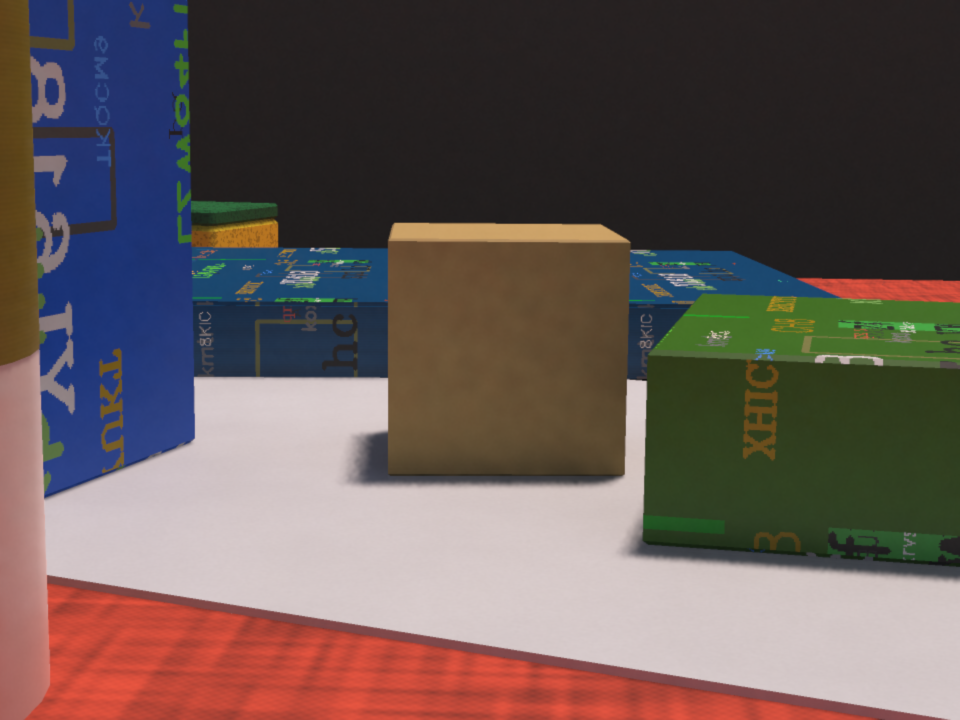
I'd like the distance from the camera to the cube at (x=507, y=349). I need it in centimetres. Use a full sentence.
From the viewpoint of this photo, the cube at (x=507, y=349) is 28.3 centimetres away.
I'd like the distance from the camera to pixel (x=784, y=288). I need it in centimetres. Use a full sentence.
From the viewpoint of this photo, pixel (x=784, y=288) is 43.7 centimetres away.
I'd like the distance from the camera to pixel (x=293, y=547). I need it in centimetres. Use a full sentence.
From the viewpoint of this photo, pixel (x=293, y=547) is 23.8 centimetres away.
I'd like the distance from the camera to pixel (x=866, y=487). I need it in centimetres. Use a full sentence.
From the viewpoint of this photo, pixel (x=866, y=487) is 23.2 centimetres away.
I'd like the distance from the camera to pixel (x=150, y=180). I need it in centimetres. Use a full sentence.
From the viewpoint of this photo, pixel (x=150, y=180) is 29.3 centimetres away.
I'd like the distance from the camera to pixel (x=915, y=504). I need it in centimetres. Use a full sentence.
From the viewpoint of this photo, pixel (x=915, y=504) is 23.0 centimetres away.
i need the depth for pixel (x=516, y=390)
I need it in centimetres. Use a full sentence.
The depth of pixel (x=516, y=390) is 28.5 centimetres.
Range to pixel (x=384, y=6) in centimetres? Use a full sentence.
Looking through the camera, pixel (x=384, y=6) is about 88.4 centimetres away.
